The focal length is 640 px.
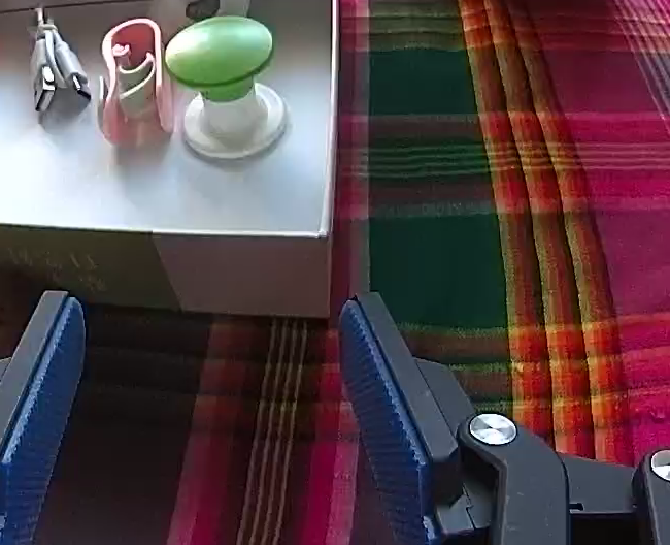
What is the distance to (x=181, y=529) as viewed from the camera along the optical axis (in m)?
0.13

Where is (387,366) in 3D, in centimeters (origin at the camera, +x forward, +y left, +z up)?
(10.1, -0.9, -1.5)

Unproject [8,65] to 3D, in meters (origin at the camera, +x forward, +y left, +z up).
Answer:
(0.217, 0.128, 0.080)

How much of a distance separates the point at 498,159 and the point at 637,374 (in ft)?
0.25

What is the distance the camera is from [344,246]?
0.567 ft

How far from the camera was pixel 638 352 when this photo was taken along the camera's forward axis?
0.501ft

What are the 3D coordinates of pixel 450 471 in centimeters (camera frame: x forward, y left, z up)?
(8.1, -1.6, -2.6)

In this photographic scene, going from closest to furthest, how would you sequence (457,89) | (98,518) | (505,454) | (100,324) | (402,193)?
(505,454), (98,518), (100,324), (402,193), (457,89)

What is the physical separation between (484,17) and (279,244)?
0.15 m

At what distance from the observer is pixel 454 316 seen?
161 mm

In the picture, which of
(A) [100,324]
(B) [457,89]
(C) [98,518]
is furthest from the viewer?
(B) [457,89]

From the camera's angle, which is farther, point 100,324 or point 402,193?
point 402,193

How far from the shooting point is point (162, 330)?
0.16 metres

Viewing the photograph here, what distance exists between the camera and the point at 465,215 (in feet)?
0.58

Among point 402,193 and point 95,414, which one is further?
point 402,193

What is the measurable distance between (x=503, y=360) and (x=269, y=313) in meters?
0.06

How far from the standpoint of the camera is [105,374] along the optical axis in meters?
0.15

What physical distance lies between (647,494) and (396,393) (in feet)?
0.13

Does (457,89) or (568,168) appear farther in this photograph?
(457,89)

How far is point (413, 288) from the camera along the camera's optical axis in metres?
0.17

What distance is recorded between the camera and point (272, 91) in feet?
0.67

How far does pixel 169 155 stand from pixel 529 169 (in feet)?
0.37

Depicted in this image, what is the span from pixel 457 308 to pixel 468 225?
0.03 meters
